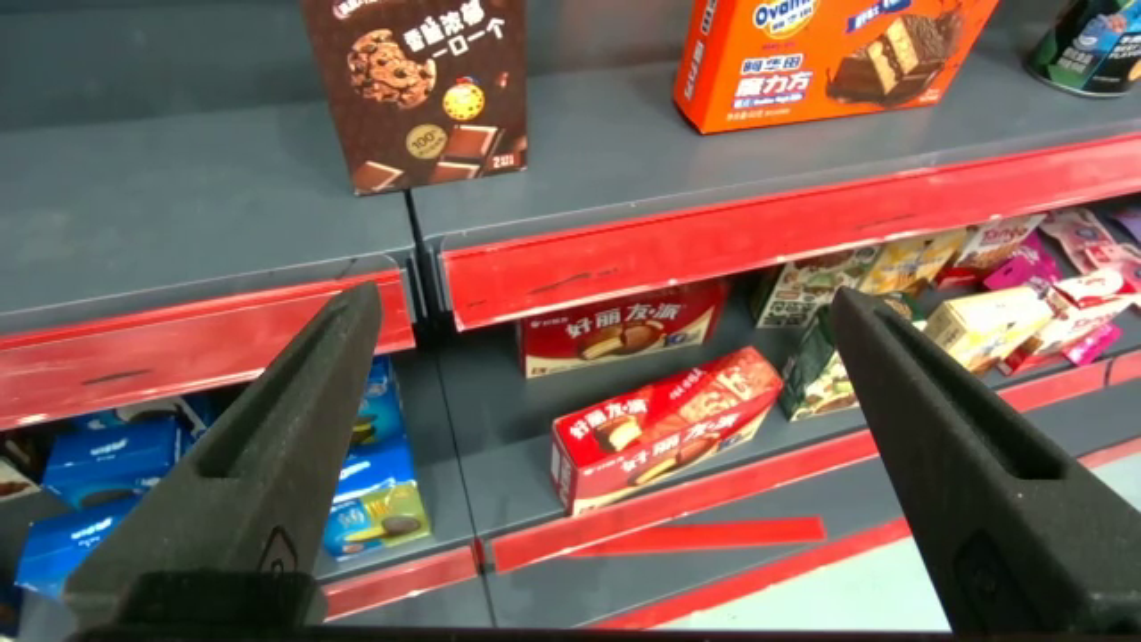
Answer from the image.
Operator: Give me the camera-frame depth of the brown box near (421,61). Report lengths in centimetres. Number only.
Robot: 23.4
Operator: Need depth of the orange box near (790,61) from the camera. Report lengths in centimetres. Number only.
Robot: 30.4
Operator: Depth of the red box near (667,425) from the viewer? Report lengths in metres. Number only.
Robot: 0.559
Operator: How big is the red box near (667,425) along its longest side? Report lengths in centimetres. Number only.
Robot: 25.3
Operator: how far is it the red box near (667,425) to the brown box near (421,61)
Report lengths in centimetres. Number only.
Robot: 41.4
